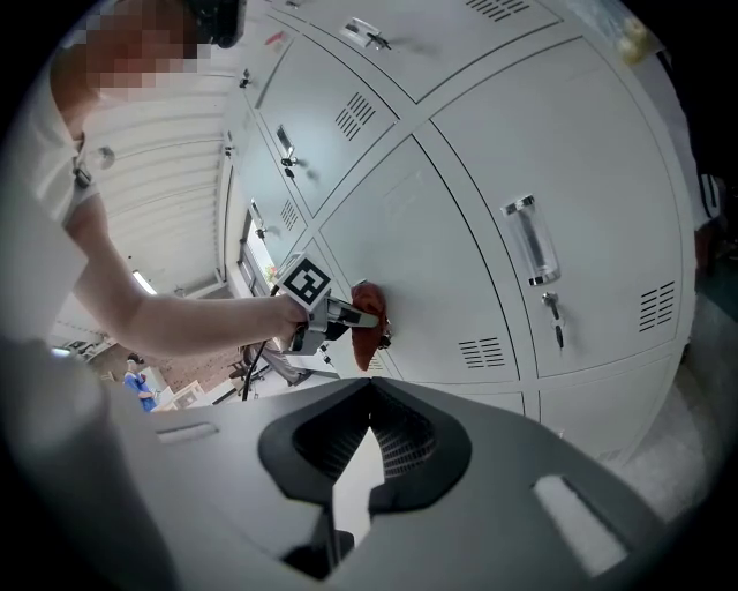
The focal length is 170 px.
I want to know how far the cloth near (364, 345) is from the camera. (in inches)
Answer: 13.5 in
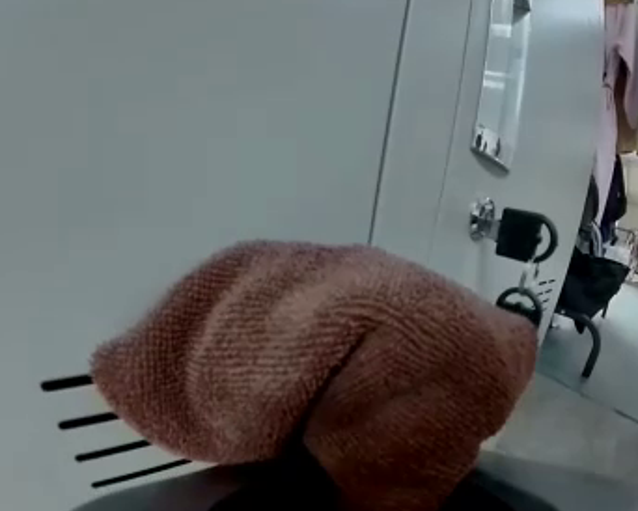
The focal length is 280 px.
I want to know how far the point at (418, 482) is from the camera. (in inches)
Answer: 2.1 in
